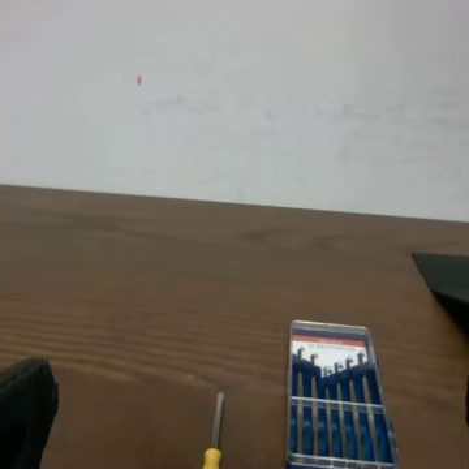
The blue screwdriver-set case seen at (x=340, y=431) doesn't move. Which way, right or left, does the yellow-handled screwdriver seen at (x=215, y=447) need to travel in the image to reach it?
right
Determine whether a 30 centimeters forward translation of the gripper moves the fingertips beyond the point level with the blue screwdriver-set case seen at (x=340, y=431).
Yep
